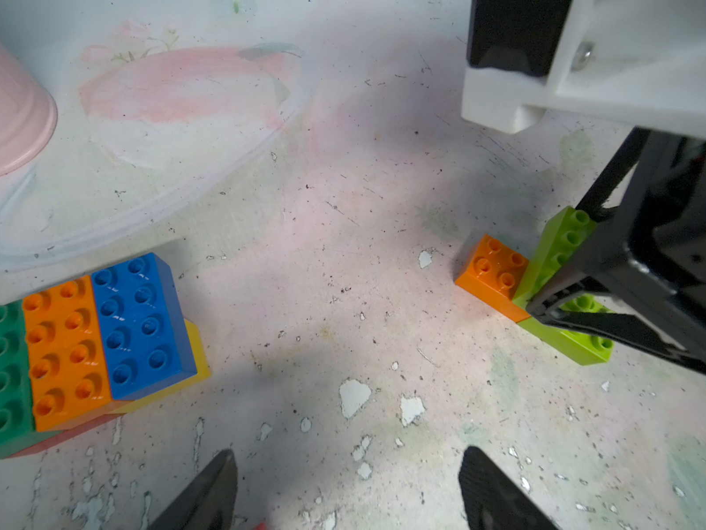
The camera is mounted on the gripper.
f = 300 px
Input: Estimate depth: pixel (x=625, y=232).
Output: Somewhere near 10.0 cm.
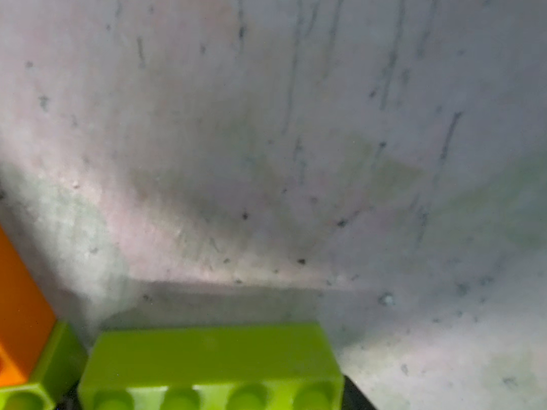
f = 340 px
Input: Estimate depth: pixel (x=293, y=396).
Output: Somewhere near 8.2 cm.
